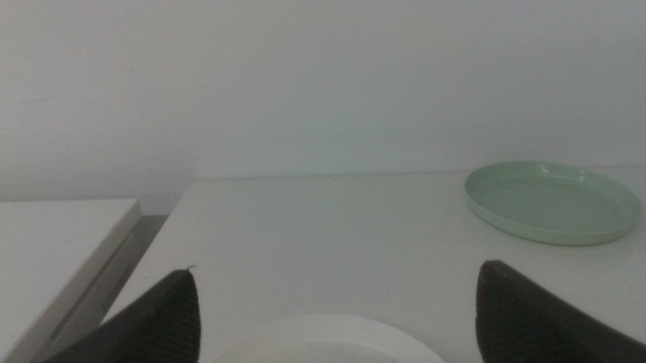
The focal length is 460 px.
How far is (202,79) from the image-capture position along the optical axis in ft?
1.943

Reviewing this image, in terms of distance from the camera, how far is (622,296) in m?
0.388

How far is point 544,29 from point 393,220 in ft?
0.988

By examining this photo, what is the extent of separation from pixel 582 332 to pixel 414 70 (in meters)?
0.536

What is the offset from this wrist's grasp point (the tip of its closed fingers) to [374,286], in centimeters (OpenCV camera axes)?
(3.9, 6.6, 29.8)

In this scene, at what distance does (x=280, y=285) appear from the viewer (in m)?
0.424

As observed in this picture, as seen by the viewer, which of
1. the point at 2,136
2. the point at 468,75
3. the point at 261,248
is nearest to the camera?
the point at 261,248

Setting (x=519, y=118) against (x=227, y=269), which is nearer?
(x=227, y=269)

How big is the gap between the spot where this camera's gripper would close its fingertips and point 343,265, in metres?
0.334

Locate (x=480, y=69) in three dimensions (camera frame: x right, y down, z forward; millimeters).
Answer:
(195, -146, 584)

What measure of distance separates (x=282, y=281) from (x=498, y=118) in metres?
0.374

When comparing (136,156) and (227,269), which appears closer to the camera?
(227,269)

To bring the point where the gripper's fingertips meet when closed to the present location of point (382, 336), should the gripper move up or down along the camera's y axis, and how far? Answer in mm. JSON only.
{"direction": "down", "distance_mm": 86}

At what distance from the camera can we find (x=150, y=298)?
0.097 m

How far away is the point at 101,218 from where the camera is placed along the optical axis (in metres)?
0.549

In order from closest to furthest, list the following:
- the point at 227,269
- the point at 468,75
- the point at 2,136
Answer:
the point at 227,269, the point at 468,75, the point at 2,136

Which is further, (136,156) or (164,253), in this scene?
(136,156)

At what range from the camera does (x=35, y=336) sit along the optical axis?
38.2cm

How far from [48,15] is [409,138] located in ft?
1.568

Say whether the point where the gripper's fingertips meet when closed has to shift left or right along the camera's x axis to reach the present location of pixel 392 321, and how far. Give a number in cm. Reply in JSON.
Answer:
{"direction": "right", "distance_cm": 4.9}

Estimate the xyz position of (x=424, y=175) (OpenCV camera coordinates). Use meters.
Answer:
(0.132, -0.011, 0.626)

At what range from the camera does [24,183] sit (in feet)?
2.169

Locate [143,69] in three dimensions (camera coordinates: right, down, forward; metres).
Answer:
(-0.235, -0.147, 0.586)

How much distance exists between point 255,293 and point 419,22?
1.229 feet

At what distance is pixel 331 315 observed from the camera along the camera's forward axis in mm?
356

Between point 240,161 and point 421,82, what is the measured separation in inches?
10.60

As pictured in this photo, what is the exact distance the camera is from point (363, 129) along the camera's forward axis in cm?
62.1
